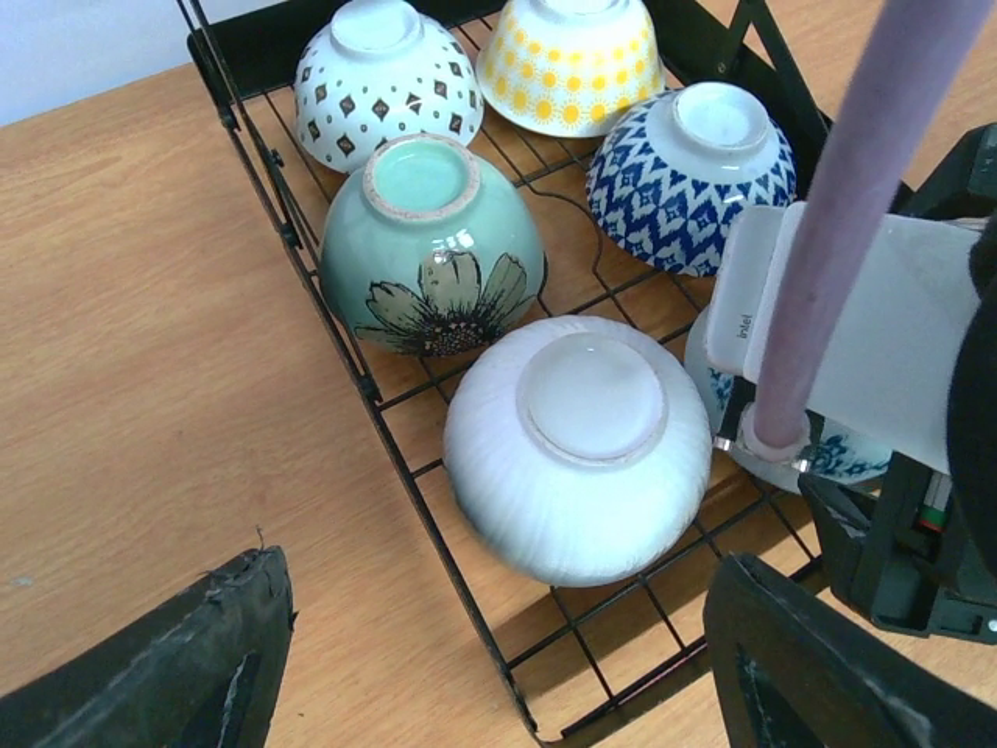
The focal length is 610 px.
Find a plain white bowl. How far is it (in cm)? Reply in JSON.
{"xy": [577, 435], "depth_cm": 21.9}
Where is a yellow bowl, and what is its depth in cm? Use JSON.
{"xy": [566, 66], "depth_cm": 34.4}
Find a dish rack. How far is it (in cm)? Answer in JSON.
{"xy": [572, 642], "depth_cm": 26.9}
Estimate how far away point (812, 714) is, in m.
0.065
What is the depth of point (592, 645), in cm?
26.8
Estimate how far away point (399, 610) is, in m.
0.274
